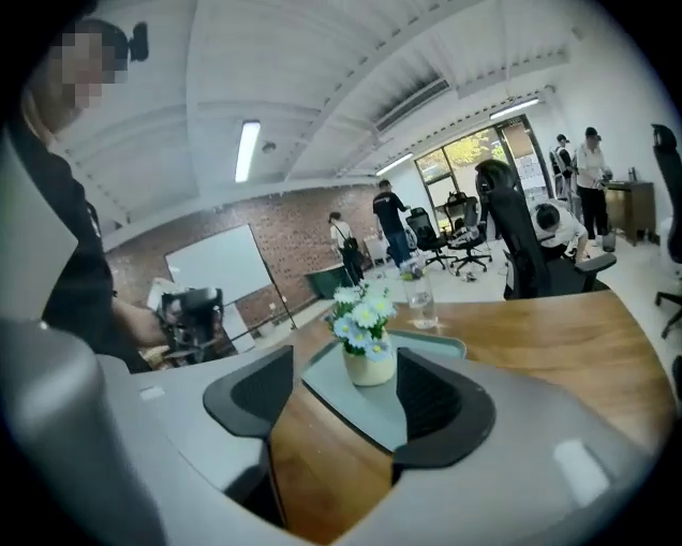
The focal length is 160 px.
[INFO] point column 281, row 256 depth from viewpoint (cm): 318
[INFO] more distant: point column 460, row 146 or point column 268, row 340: point column 460, row 146
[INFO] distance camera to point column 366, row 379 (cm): 27
